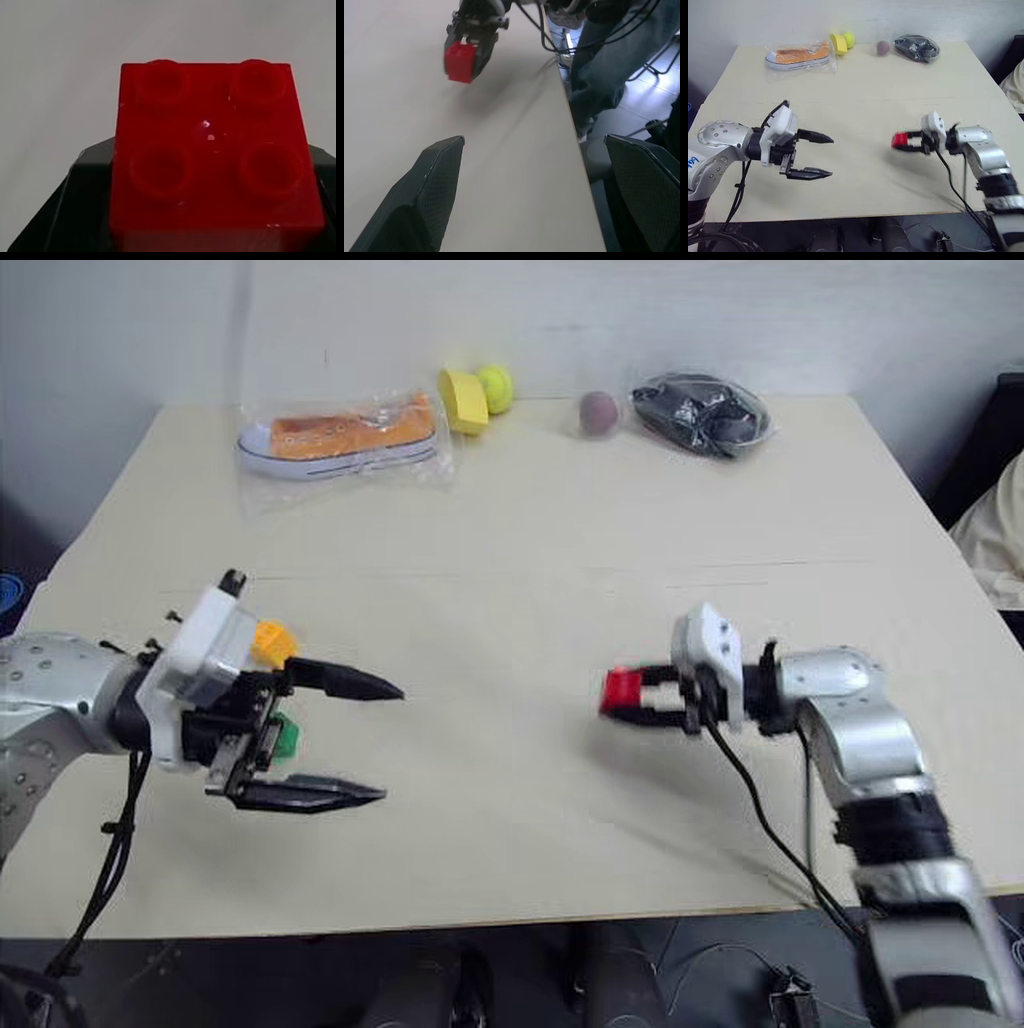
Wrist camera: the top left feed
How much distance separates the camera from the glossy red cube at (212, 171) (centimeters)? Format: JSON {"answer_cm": 6.8}
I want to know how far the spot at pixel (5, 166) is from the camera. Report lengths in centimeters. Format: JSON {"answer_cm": 17.1}
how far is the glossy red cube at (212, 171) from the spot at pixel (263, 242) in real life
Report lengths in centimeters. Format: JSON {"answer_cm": 1.4}
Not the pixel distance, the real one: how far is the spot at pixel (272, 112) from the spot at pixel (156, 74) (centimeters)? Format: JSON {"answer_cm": 2.2}
